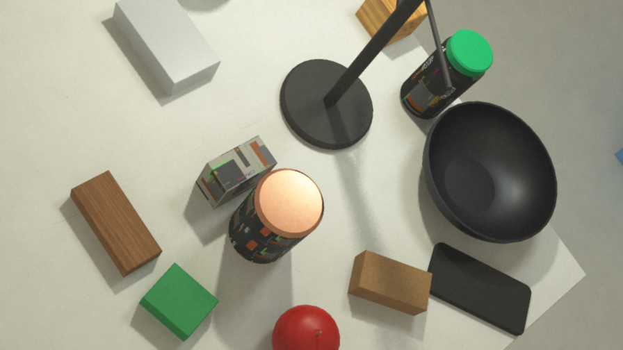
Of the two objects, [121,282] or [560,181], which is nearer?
[121,282]

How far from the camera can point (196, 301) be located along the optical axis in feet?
2.39

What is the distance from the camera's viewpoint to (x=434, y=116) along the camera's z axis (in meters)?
0.95

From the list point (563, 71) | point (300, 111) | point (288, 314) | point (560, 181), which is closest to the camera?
point (288, 314)

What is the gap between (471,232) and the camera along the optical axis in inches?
33.33

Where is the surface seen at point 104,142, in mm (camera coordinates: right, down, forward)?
(-226, -35, 784)

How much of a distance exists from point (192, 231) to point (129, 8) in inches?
10.48

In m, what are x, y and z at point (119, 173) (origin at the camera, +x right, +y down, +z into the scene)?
(-0.208, -0.001, 0.777)

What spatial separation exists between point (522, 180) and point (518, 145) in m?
0.05

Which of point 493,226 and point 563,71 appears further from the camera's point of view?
point 563,71

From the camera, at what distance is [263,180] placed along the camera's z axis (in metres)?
0.71

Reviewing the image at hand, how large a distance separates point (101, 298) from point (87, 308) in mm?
16

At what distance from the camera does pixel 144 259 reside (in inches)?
28.75

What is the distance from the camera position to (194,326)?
0.72 m

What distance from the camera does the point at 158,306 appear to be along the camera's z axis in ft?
2.34

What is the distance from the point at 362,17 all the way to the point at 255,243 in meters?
0.38

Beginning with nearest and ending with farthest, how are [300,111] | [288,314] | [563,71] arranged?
1. [288,314]
2. [300,111]
3. [563,71]

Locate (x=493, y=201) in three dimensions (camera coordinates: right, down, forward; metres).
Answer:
(0.238, 0.034, 0.940)

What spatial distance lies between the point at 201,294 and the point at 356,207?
0.23 meters

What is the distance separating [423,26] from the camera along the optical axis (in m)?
1.99

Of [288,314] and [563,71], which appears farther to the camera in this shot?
[563,71]

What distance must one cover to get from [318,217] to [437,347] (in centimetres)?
24.3

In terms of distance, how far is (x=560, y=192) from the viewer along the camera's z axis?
1.94 meters
